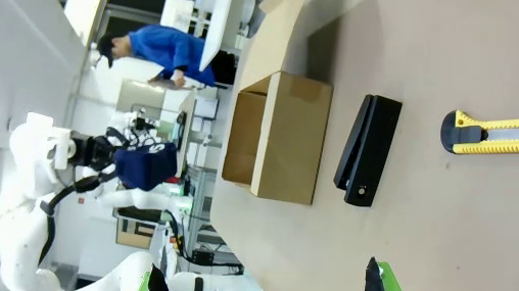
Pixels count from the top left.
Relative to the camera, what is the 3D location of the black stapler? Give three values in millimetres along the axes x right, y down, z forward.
[113, -10, 389]
